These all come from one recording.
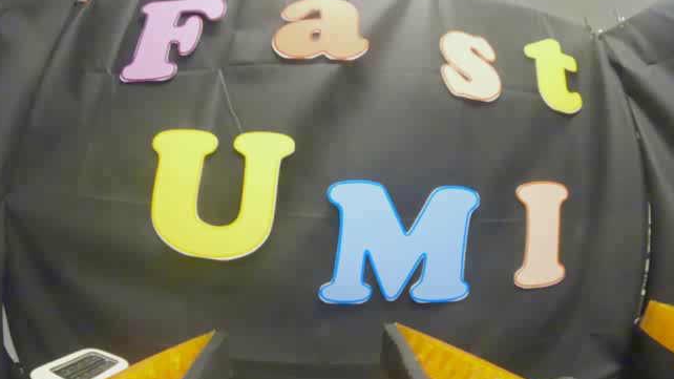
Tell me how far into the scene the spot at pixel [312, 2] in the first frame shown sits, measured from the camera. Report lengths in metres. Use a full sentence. The spot at pixel [312, 2] in the first frame shown lies at roughly 0.860 m from the camera.
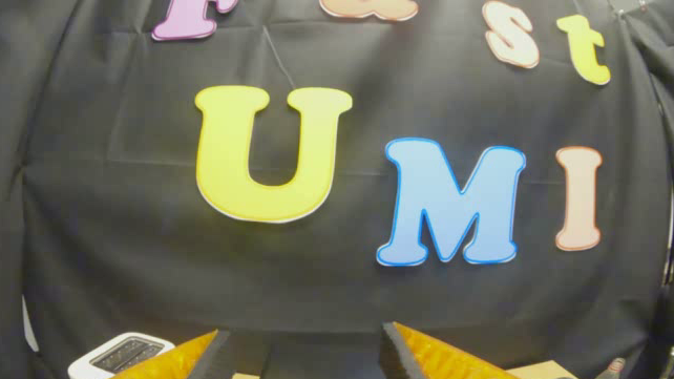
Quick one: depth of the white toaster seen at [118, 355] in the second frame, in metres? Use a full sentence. By my estimate, the white toaster seen at [118, 355] in the second frame is 0.432 m from the camera.
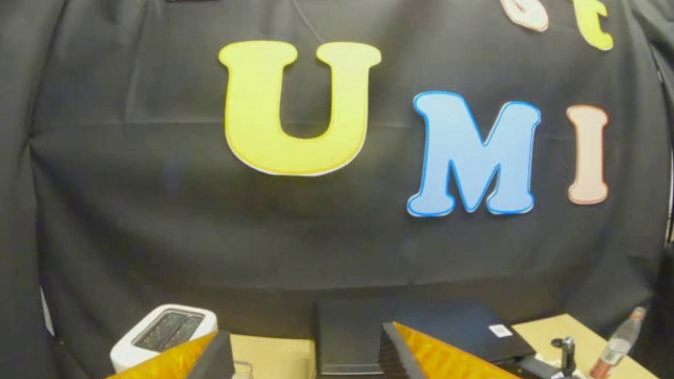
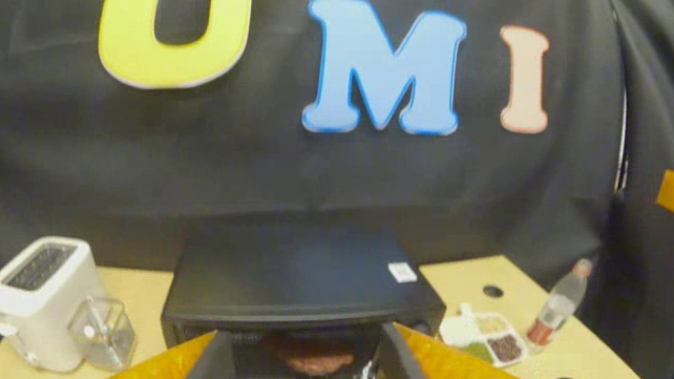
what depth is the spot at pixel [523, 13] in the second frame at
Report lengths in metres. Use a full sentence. By my estimate, the spot at pixel [523, 13] in the second frame is 0.792 m from the camera.
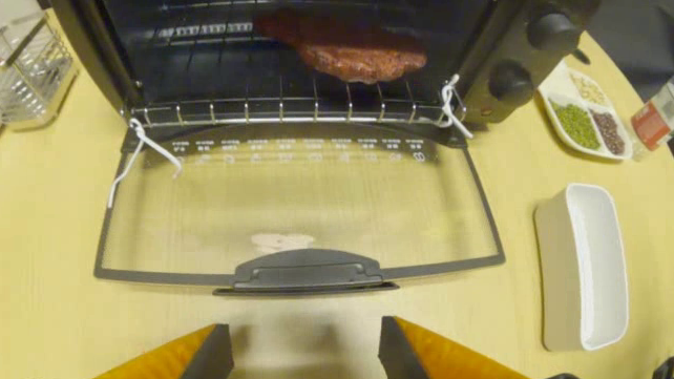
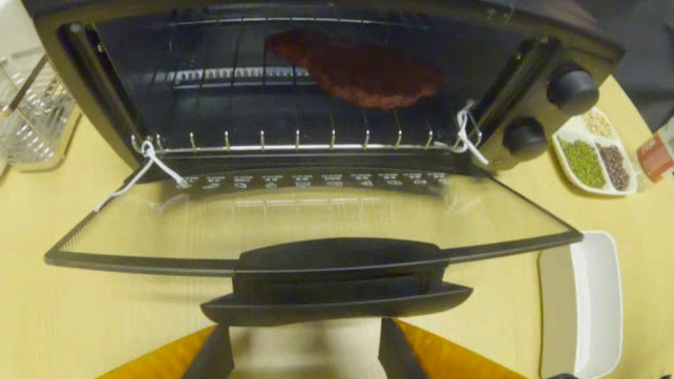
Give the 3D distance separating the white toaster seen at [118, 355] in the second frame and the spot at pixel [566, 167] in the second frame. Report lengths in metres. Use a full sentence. From the white toaster seen at [118, 355] in the second frame to the spot at pixel [566, 167] in the second frame it is 1.126 m.
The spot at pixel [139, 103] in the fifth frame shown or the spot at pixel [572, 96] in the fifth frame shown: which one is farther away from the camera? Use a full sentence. For the spot at pixel [139, 103] in the fifth frame shown versus the spot at pixel [572, 96] in the fifth frame shown, the deeper object is the spot at pixel [572, 96] in the fifth frame shown.
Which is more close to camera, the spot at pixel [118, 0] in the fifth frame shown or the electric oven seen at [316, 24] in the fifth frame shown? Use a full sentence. Out of the spot at pixel [118, 0] in the fifth frame shown and the electric oven seen at [316, 24] in the fifth frame shown, closest to the camera is the spot at pixel [118, 0] in the fifth frame shown.
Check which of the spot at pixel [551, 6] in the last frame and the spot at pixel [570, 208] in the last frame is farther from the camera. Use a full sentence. Looking at the spot at pixel [551, 6] in the last frame and the spot at pixel [570, 208] in the last frame, the one further back is the spot at pixel [570, 208] in the last frame.
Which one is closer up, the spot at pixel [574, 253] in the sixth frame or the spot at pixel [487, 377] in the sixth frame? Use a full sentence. Of the spot at pixel [574, 253] in the sixth frame and the spot at pixel [487, 377] in the sixth frame, the lower depth value goes to the spot at pixel [487, 377] in the sixth frame.
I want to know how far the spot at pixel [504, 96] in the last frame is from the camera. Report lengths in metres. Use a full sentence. In camera coordinates, the spot at pixel [504, 96] in the last frame has a depth of 0.204 m.
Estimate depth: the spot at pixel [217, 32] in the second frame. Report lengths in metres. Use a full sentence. The image puts the spot at pixel [217, 32] in the second frame at a depth of 0.732 m.
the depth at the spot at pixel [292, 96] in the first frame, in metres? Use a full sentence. The depth at the spot at pixel [292, 96] in the first frame is 0.801 m.
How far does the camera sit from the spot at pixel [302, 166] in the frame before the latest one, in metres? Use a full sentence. The spot at pixel [302, 166] in the frame before the latest one lies at roughly 0.261 m from the camera.
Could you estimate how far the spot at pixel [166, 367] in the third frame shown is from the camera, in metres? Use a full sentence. Relative to the camera, the spot at pixel [166, 367] in the third frame shown sits at a depth of 0.102 m.
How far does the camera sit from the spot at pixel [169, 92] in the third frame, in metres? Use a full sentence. Relative to the camera, the spot at pixel [169, 92] in the third frame sits at a depth of 0.648 m.
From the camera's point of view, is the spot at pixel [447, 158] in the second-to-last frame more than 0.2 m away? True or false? true
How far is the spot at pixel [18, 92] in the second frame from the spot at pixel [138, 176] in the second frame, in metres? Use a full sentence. The Euclidean distance from the spot at pixel [18, 92] in the second frame to the spot at pixel [138, 176] in the second frame measures 0.449 m.
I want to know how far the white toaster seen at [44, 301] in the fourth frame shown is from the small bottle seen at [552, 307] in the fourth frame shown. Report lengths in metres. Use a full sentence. Measured point to point, the white toaster seen at [44, 301] in the fourth frame shown and the small bottle seen at [552, 307] in the fourth frame shown are 0.766 m apart.
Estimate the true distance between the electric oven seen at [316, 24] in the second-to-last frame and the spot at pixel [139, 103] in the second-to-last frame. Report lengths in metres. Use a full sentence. The Euclidean distance from the electric oven seen at [316, 24] in the second-to-last frame to the spot at pixel [139, 103] in the second-to-last frame measures 0.151 m.
